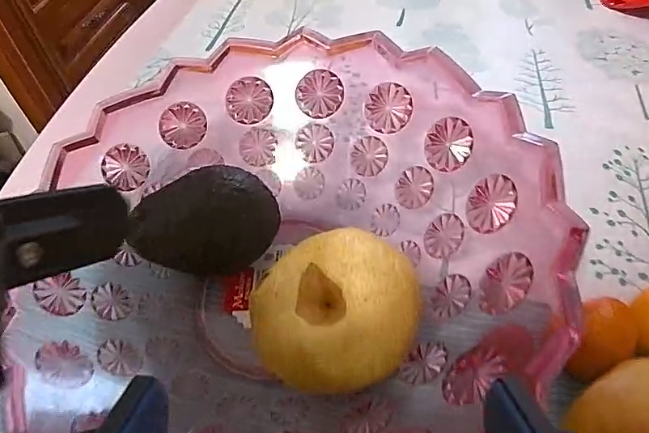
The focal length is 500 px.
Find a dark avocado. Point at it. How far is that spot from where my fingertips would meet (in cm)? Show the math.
Where the fingertips would meet: pixel (329, 385), depth ≈ 12.9 cm
Dark avocado: pixel (207, 220), depth ≈ 23.4 cm
Forward = object depth - fingertip depth = 23.4 - 12.9 = 10.5 cm
Right of the fingertips ≈ -5.8 cm
Down from the fingertips ≈ -5.0 cm
Total distance = √(forward² + right² + down²) = √(10.5² + (-5.8)² + (-5.0)²) = 13.0 cm
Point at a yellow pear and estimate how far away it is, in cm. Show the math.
Pixel: (337, 312)
Edge pixels: (288, 384), (385, 241)
Apparent size = √((385 - 288)² + (384 - 241)²) = 173 px
Physical size ≈ 6.9 cm
Depth = focal length × physical size / apparent size = 500 × 6.9 / 173 = 19.9 cm
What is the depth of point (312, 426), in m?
0.20
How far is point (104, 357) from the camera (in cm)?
22.0
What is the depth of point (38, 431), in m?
0.17
